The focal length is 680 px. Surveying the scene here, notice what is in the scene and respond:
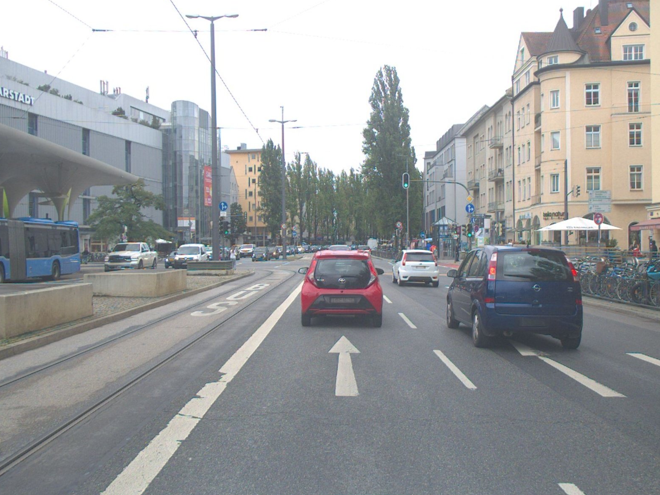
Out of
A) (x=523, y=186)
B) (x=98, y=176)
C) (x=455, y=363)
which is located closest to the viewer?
(x=455, y=363)

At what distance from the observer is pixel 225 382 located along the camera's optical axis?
25.3ft

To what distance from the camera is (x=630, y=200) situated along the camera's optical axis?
2443 inches

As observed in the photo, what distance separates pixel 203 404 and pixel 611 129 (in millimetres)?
63743

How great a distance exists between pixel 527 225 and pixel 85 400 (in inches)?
2809

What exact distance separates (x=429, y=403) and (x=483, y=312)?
4.06 m

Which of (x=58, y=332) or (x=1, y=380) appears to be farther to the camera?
(x=58, y=332)

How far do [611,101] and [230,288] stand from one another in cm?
4938

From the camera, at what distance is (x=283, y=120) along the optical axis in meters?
74.0

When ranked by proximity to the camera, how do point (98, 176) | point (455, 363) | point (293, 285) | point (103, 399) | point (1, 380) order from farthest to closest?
1. point (98, 176)
2. point (293, 285)
3. point (455, 363)
4. point (1, 380)
5. point (103, 399)

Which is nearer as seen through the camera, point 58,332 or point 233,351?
point 233,351

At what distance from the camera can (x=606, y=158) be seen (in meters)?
63.0

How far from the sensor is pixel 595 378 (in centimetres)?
825

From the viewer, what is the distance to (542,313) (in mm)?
9984

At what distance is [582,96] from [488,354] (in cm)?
5938

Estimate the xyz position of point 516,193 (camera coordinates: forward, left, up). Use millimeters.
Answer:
(77823, -21470, 5916)

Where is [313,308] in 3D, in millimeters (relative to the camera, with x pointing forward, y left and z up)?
(12646, 310, -1070)

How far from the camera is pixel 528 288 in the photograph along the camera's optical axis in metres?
10.0

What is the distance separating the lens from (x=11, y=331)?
10805mm

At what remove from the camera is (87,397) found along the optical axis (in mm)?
7030

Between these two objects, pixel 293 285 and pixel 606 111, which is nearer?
pixel 293 285

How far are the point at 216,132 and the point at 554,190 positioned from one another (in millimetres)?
37186

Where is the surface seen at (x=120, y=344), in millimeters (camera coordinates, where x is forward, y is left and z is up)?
(10933, 3325, -1458)
